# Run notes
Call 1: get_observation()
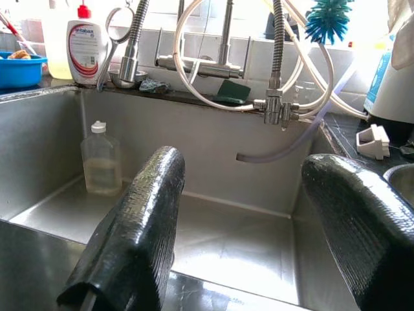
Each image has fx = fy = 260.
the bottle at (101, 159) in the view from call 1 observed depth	56.8cm
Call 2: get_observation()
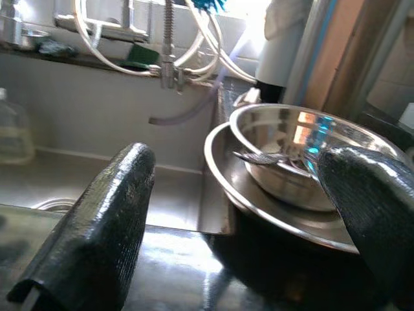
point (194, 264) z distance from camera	14.7cm
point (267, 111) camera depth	24.9cm
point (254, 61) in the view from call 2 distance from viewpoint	55.5cm
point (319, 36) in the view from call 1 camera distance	37.1cm
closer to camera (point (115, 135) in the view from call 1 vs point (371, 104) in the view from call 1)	point (371, 104) in the view from call 1
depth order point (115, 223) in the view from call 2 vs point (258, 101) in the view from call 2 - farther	point (258, 101) in the view from call 2
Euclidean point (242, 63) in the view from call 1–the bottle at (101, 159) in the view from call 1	36.2cm
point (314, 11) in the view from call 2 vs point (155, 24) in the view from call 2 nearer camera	point (314, 11) in the view from call 2
